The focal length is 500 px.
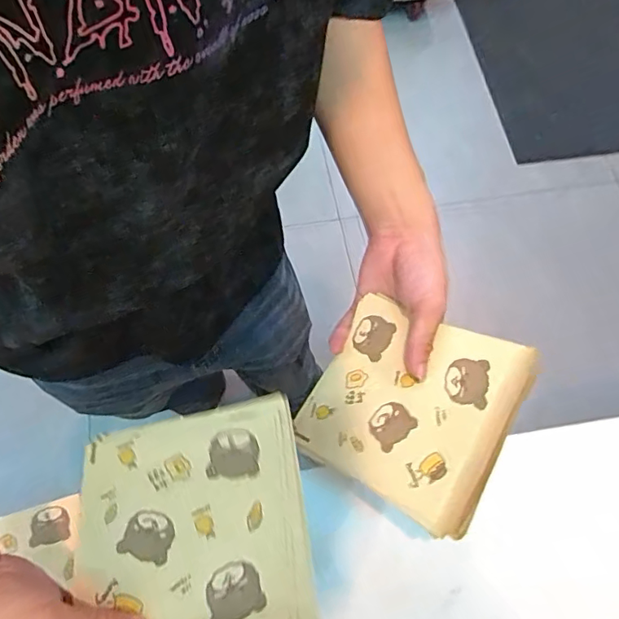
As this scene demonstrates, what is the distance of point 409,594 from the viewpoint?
0.469 metres

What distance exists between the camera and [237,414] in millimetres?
351

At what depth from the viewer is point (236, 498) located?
1.076ft

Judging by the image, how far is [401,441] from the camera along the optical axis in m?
0.398

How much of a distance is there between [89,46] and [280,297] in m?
0.428

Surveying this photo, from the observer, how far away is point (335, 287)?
1474 millimetres

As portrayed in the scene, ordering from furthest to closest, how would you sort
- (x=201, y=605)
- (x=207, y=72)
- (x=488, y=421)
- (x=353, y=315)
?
(x=353, y=315)
(x=488, y=421)
(x=201, y=605)
(x=207, y=72)

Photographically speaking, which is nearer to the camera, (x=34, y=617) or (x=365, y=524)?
(x=34, y=617)

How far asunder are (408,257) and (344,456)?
0.167 metres

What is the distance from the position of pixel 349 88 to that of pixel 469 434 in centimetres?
28.2

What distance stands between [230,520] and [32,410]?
3.394ft

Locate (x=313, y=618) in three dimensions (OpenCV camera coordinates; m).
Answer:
(0.001, 0.170, 0.281)

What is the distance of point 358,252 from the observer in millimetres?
1507

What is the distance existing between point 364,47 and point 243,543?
36.3cm

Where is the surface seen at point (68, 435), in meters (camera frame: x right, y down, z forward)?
(-0.592, 0.310, 1.175)

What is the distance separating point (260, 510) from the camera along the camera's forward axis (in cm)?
32.2

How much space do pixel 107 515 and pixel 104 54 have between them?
282 mm

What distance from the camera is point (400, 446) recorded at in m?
0.397

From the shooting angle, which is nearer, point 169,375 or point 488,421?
point 488,421

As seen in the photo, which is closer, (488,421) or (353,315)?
(488,421)

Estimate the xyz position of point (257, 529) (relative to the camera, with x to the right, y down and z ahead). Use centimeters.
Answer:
(-3.4, 13.9, 31.6)

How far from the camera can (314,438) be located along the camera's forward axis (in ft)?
1.360

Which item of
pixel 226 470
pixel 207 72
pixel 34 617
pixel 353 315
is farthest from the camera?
pixel 353 315
